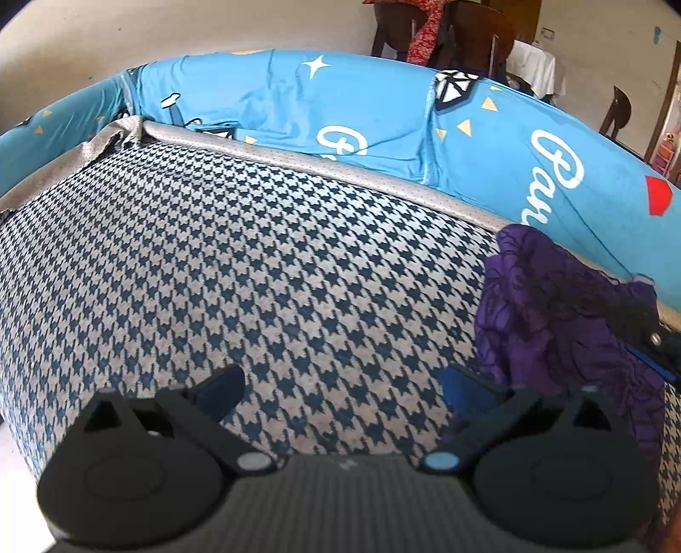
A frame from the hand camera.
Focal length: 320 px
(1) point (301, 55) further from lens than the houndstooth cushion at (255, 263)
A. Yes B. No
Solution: A
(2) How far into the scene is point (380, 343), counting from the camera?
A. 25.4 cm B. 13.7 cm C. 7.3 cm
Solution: A
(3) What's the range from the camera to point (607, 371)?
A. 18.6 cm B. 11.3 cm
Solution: A
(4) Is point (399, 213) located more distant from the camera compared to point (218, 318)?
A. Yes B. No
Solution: A
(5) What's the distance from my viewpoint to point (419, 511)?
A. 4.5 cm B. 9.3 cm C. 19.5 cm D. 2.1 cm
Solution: A
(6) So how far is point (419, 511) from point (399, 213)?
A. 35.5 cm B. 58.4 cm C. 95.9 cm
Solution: A
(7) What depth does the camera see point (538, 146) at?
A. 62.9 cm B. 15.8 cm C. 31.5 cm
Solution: C
